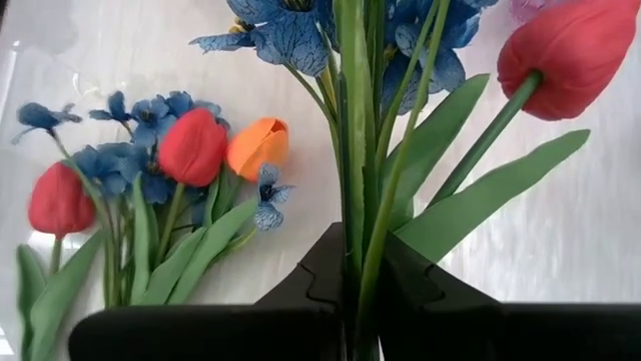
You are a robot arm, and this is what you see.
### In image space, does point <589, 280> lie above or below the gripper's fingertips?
below

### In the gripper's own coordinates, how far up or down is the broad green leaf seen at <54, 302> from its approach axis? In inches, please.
3.5 down

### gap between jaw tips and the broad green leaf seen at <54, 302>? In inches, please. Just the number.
8.5

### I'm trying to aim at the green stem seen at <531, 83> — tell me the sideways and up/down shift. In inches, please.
2.4 to the right, 1.9 up

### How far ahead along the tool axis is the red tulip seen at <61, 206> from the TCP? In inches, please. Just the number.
3.5

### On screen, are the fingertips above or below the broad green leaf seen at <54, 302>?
above

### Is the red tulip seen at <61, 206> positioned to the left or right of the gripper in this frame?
left

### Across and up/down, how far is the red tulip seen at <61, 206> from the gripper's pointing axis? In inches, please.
7.0 to the left, 1.2 down

